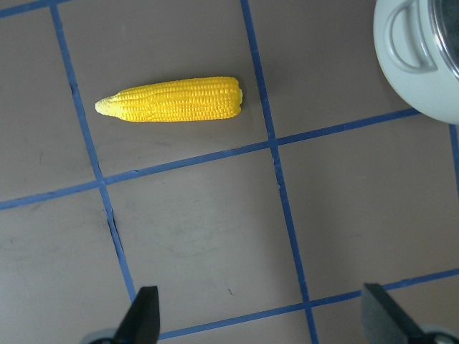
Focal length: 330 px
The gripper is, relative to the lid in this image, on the left.
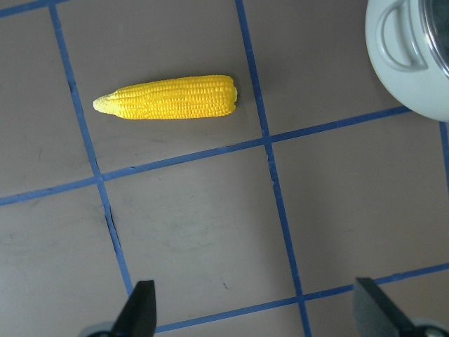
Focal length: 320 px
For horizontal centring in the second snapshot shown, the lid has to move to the left.
